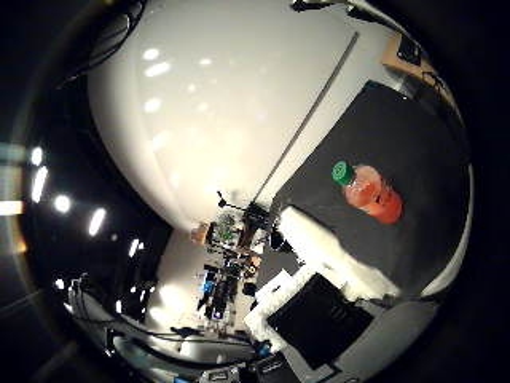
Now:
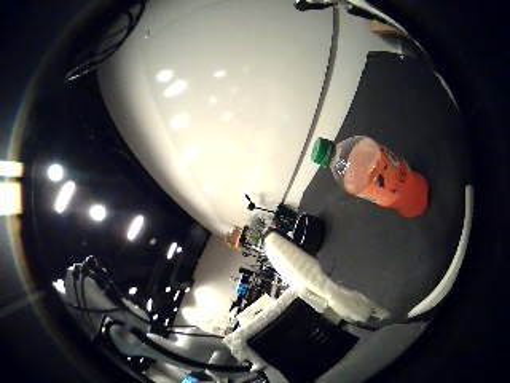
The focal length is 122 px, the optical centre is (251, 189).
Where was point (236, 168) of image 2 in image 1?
[211, 163]
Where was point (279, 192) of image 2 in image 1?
[252, 191]
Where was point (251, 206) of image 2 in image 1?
[221, 203]
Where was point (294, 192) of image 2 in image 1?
[266, 192]
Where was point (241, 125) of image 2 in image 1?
[226, 120]
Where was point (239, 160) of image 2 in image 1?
[216, 155]
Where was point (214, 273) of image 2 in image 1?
[177, 271]
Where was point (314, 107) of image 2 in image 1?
[302, 118]
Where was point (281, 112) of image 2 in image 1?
[270, 115]
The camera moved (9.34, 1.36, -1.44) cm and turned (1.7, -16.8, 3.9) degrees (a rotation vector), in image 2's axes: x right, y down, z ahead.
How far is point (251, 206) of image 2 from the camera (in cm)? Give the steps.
Match in image 1: (221, 203)
Lens distortion: small
Without the rotation = (221, 203) rotated by (-1.7, 16.8, -3.9) degrees = (258, 207)
Parallax in x = 258 − 251 = 7 px, too small to triangulate
Estimated depth ≈ 147.2 cm
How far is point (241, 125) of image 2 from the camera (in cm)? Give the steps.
Match in image 1: (226, 120)
Lens distortion: too large to triangulate
Estimated depth ≈ 76.9 cm
